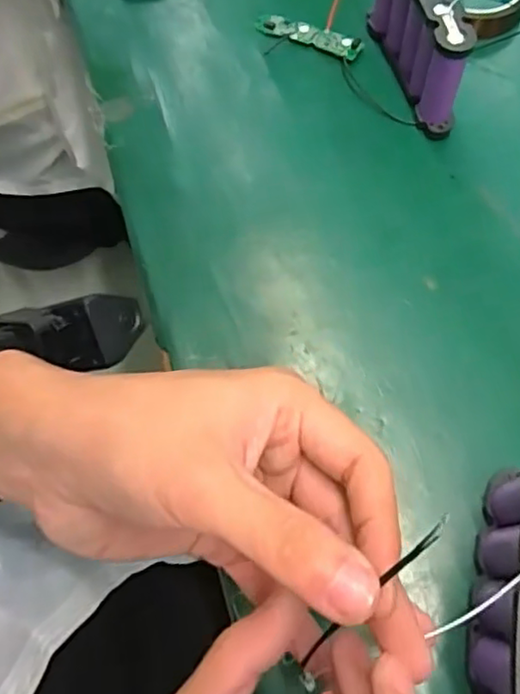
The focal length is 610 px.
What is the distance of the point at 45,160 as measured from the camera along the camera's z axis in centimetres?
78.3

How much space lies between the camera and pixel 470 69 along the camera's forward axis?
0.42 metres

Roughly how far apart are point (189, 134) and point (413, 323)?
192 mm

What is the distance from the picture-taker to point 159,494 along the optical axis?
209 millimetres

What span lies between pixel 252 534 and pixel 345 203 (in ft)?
0.75

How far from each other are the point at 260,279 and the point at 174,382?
13.9cm

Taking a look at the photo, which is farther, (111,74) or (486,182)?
(111,74)

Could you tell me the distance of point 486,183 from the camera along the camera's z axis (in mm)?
376

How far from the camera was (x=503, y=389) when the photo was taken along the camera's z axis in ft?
1.09

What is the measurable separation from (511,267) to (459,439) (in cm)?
10.9

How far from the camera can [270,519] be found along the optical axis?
202 millimetres

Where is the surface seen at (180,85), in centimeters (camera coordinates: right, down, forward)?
(-5.3, -18.6, 41.5)

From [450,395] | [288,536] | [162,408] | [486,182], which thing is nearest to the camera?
[288,536]

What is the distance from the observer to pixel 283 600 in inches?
8.94

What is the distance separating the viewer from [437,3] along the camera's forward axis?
12.99 inches

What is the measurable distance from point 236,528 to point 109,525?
0.07 m

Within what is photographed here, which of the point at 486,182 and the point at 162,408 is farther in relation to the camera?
the point at 486,182

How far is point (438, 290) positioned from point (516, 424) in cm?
8.6

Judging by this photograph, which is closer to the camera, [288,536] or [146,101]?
[288,536]

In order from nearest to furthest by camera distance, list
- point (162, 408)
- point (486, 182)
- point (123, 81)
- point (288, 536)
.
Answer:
1. point (288, 536)
2. point (162, 408)
3. point (486, 182)
4. point (123, 81)

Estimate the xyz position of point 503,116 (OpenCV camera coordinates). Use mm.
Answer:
(180, -169, 409)

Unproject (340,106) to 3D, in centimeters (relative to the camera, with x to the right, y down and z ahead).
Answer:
(5.8, -16.8, 39.9)

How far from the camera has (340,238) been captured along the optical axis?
36.3 centimetres
